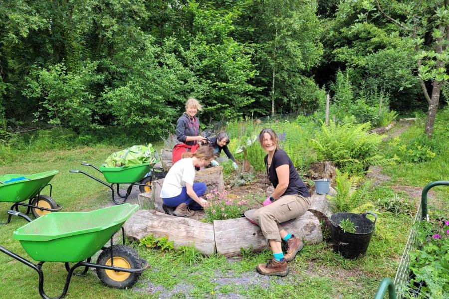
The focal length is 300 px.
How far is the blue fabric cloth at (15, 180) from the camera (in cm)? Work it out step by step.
Edges: (0, 182), (26, 177)
Physical span ≈ 40.0 cm
Span in pixels = sqrt((26 - 0)^2 + (182 - 177)^2) = 26 px
Distance from the camera = focal length * physical span / span in pixels = 300 * 40.0 / 26 = 461.5 cm
